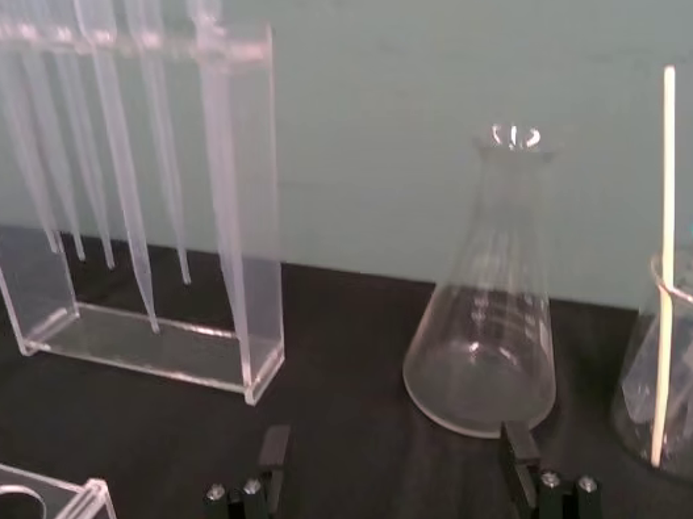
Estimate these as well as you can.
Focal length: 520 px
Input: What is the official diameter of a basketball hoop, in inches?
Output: The official diameter of a basketball hoop is 18 inches.
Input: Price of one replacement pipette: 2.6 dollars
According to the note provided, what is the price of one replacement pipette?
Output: The price of one replacement pipette is 2.6 dollars.
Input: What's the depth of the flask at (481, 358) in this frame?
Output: 0.266 m
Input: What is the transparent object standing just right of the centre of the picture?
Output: A clear glass conical flask
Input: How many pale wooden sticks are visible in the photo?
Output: There is one pale wooden stick visible.
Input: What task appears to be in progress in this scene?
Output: A robotic gripper appears to be preparing to handle laboratory equipment on a dark surface.
